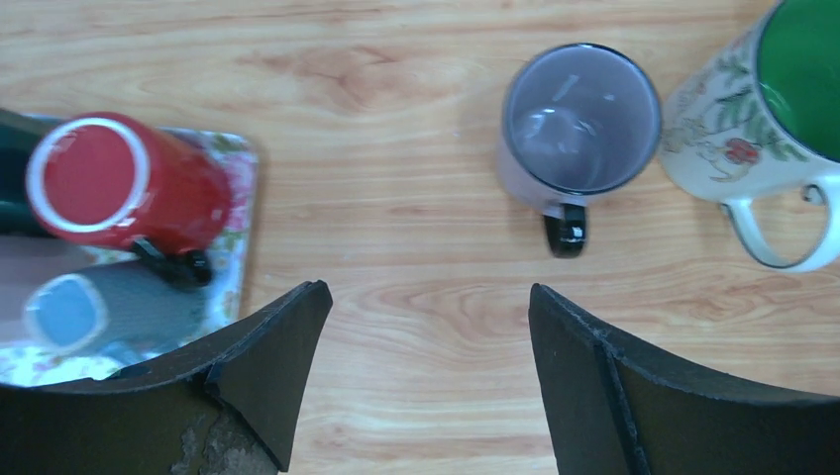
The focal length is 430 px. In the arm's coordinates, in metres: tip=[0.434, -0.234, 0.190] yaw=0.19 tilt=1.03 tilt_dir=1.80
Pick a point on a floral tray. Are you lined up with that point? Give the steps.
Floral tray: pixel (33, 366)
Spot straight below the gripper: (437, 296)
Gap right in the picture ≈ -0.314 m
Gap up in the picture ≈ -0.059 m
Picture right, in the arm's axes = (cos(yaw), sin(yaw)) = (cos(0.19), sin(0.19)) = (0.982, 0.189)
Picture up, in the arm's axes = (-sin(yaw), cos(yaw)) = (-0.189, 0.982)
Move = gap right × picture right + gap up × picture up = -0.314 × (0.982, 0.189) + (-0.059) × (-0.189, 0.982) = (-0.297, -0.117) m
Target = tip + move = (0.434, -0.234) + (-0.297, -0.117) = (0.137, -0.351) m
Distance to move = √((-0.297)² + (-0.117)²) = 0.319 m
Lined up (within 0.02 m)? 0.319 ≥ 0.02, so no
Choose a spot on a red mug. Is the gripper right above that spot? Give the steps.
Red mug: pixel (127, 188)
Spot straight below the gripper: (437, 296)
Gap right in the picture ≈ -0.180 m
Gap up in the picture ≈ 0.059 m
Picture right, in the arm's axes = (cos(yaw), sin(yaw)) = (cos(0.19), sin(0.19)) = (0.982, 0.189)
Picture up, in the arm's axes = (-sin(yaw), cos(yaw)) = (-0.189, 0.982)
Move = gap right × picture right + gap up × picture up = -0.180 × (0.982, 0.189) + 0.059 × (-0.189, 0.982) = (-0.188, 0.024) m
Target = tip + move = (0.434, -0.234) + (-0.188, 0.024) = (0.246, -0.210) m
Distance to move = √((-0.188)² + 0.024²) = 0.190 m
Lined up (within 0.02 m)? 0.190 ≥ 0.02, so no
